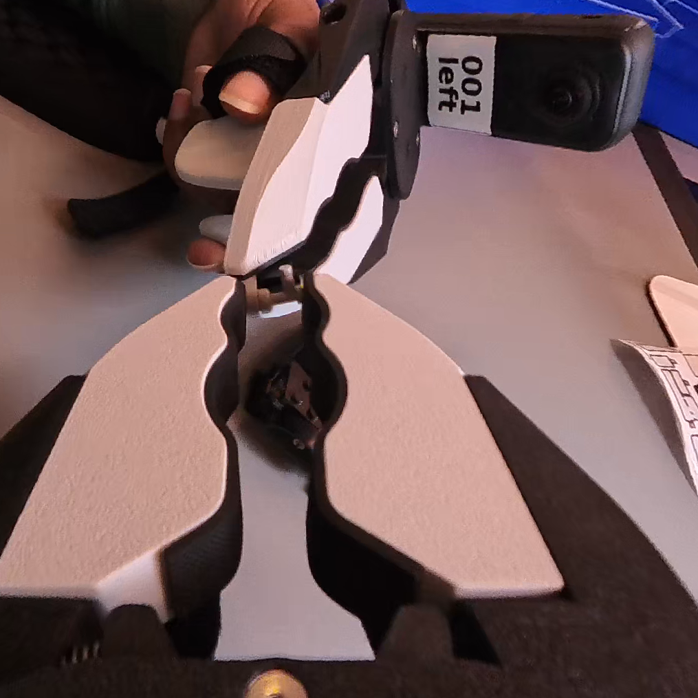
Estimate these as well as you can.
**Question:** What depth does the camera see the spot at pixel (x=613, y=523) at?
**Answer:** The spot at pixel (x=613, y=523) appears at a camera distance of 0.077 m.

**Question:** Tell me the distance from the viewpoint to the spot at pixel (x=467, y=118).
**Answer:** The distance from the camera to the spot at pixel (x=467, y=118) is 0.240 m.

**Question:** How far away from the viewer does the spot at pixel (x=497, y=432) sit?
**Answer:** The spot at pixel (x=497, y=432) has a depth from the camera of 0.089 m.

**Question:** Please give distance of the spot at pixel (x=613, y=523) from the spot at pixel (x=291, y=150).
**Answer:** The 3D distance between the spot at pixel (x=613, y=523) and the spot at pixel (x=291, y=150) comes to 0.115 m.

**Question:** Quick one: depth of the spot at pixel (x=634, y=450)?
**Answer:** In camera coordinates, the spot at pixel (x=634, y=450) has a depth of 0.324 m.

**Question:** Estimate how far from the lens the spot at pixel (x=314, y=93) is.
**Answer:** The camera sees the spot at pixel (x=314, y=93) at a depth of 0.155 m.

